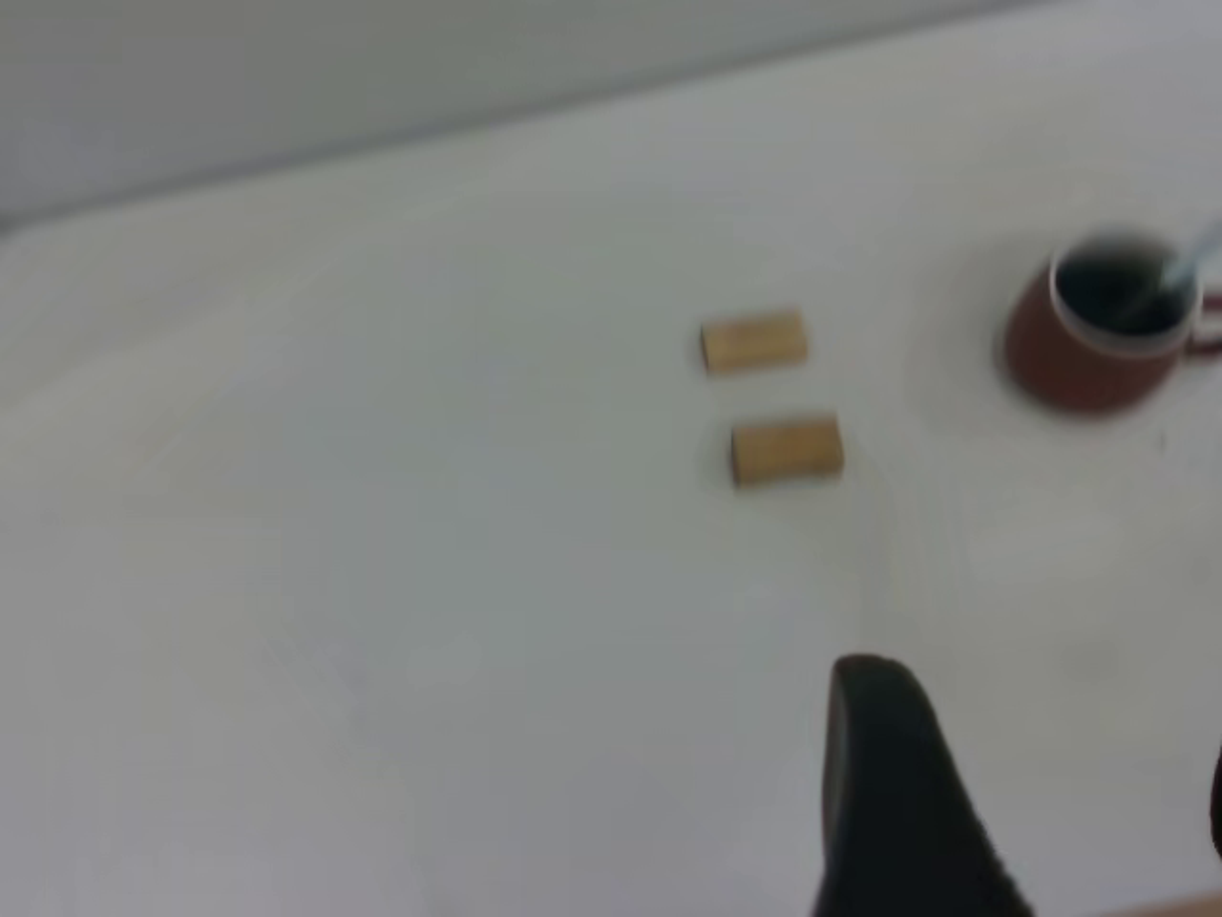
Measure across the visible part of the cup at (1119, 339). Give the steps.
Physical size ≈ 9.2 cm
Opposite edges: (1068, 249), (1149, 392)
Apparent size = sqrt((1149 - 1068)^2 + (392 - 249)^2) = 164 px
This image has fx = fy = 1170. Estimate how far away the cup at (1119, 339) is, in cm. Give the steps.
Depth = focal length * physical size / apparent size = 1170 * 9.2 / 164 = 65.6 cm
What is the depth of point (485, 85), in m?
0.79
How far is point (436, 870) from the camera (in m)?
0.62
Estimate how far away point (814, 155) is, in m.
0.78
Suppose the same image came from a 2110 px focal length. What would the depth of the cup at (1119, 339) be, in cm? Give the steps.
Depth = focal length * physical size / apparent size = 2110 * 9.2 / 164 = 118.4 cm
